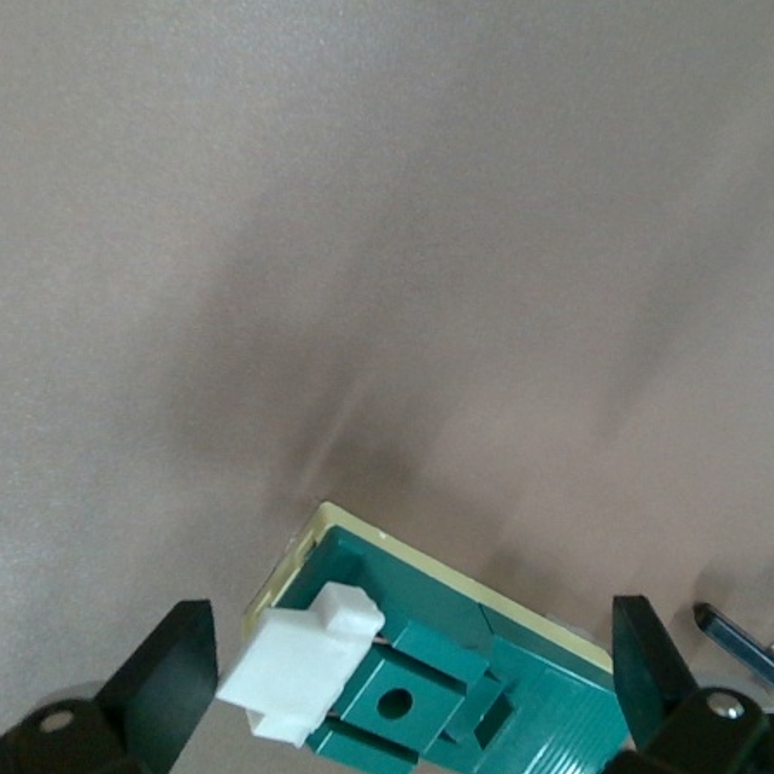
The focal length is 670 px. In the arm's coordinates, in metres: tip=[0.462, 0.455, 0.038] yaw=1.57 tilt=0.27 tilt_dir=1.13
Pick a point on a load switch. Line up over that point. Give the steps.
Load switch: at (424, 681)
Spot straight below the gripper: (416, 608)
Gap right in the picture ≈ 0.001 m
Gap up in the picture ≈ -0.016 m
Picture right, in the arm's axes = (cos(yaw), sin(yaw)) = (cos(1.57), sin(1.57)) = (0.001, 1.000)
Picture up, in the arm's axes = (-sin(yaw), cos(yaw)) = (-1.000, 0.001)
Move = gap right × picture right + gap up × picture up = 0.001 × (0.001, 1.000) + (-0.016) × (-1.000, 0.001) = (0.016, 0.001) m
Goal = tip + move = (0.462, 0.455) + (0.016, 0.001) = (0.478, 0.456) m
Length of the move = √(0.016² + 0.001²) = 0.016 m
Lined up already (within 0.02 m)? 0.016 < 0.02, so yes
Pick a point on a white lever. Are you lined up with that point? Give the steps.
White lever: at (301, 674)
Spot straight below the gripper: (416, 608)
Gap right in the picture ≈ -0.028 m
Gap up in the picture ≈ -0.006 m
Picture right, in the arm's axes = (cos(yaw), sin(yaw)) = (cos(1.57), sin(1.57)) = (0.001, 1.000)
Picture up, in the arm's axes = (-sin(yaw), cos(yaw)) = (-1.000, 0.001)
Move = gap right × picture right + gap up × picture up = -0.028 × (0.001, 1.000) + (-0.006) × (-1.000, 0.001) = (0.006, -0.028) m
Goal = tip + move = (0.462, 0.455) + (0.006, -0.028) = (0.468, 0.427) m
Length of the move = √(0.006² + (-0.028)²) = 0.029 m
Lined up (within 0.02 m)? 0.029 ≥ 0.02, so no
